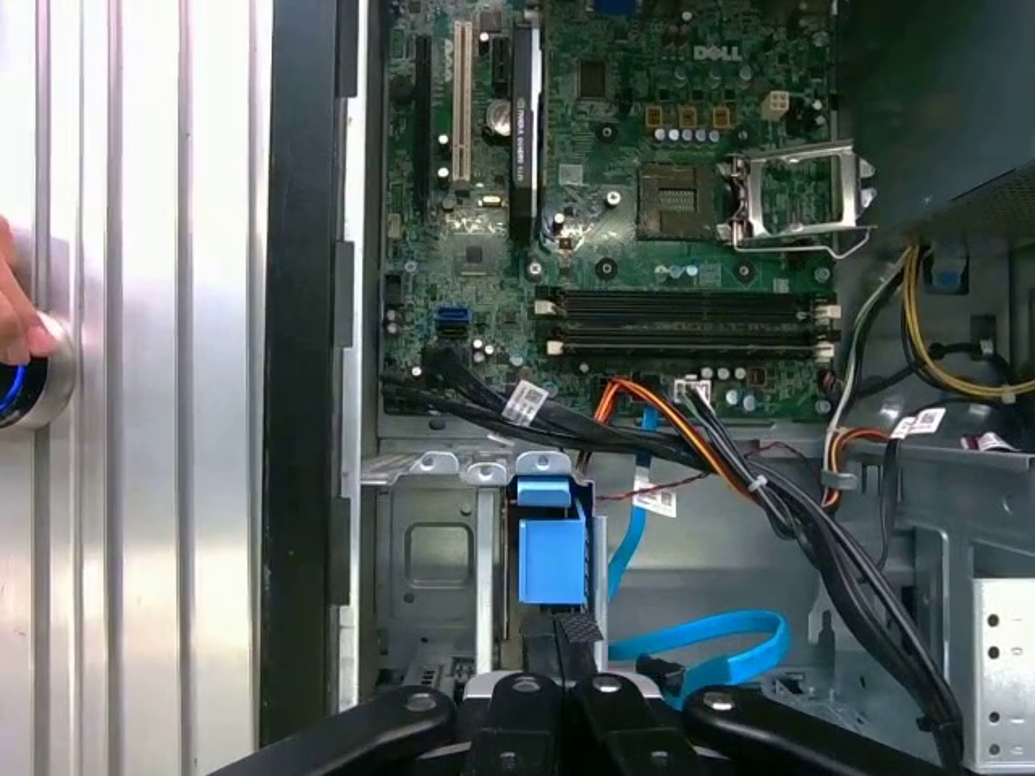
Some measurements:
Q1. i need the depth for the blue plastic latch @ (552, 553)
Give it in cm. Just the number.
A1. 20

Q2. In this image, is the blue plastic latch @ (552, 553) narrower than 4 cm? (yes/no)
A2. Yes.

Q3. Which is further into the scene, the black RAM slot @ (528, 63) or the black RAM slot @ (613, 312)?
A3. black RAM slot @ (613, 312)

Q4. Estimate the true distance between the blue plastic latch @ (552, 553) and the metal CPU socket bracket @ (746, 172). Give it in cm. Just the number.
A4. 25

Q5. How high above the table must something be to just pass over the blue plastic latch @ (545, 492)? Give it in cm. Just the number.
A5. 16

